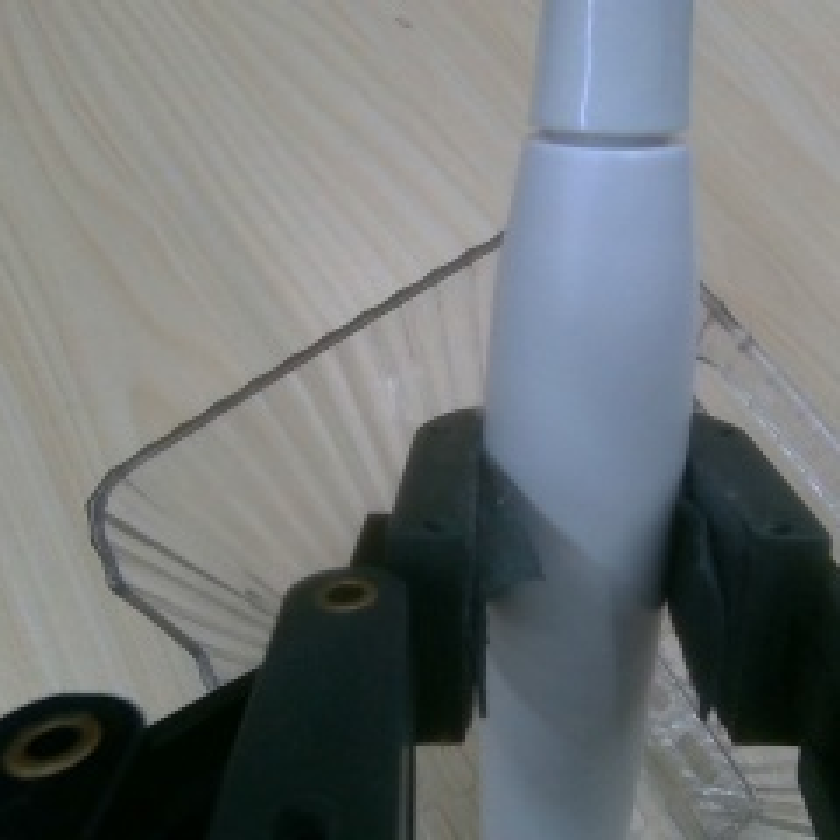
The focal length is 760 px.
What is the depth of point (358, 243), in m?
0.253
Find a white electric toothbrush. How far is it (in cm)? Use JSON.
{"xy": [589, 404], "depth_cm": 8.4}
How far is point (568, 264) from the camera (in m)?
0.080
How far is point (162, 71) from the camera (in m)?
0.284
